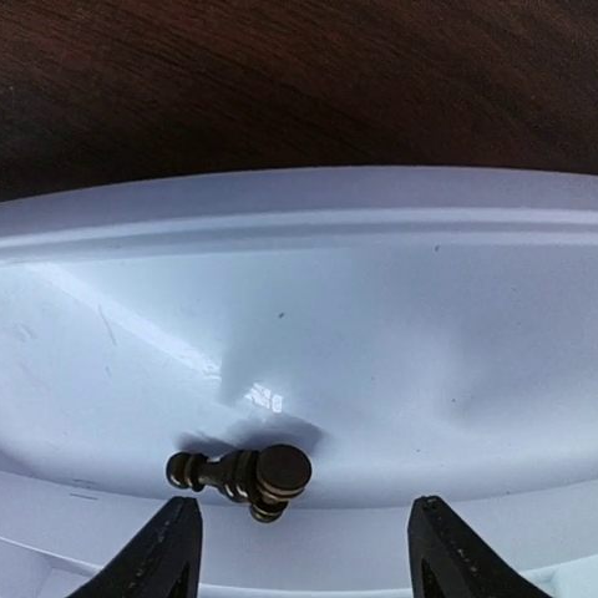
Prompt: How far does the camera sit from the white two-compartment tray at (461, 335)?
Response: roughly 99 millimetres

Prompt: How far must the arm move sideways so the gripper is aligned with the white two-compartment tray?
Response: right 39 millimetres

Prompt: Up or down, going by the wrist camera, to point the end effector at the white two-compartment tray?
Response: up

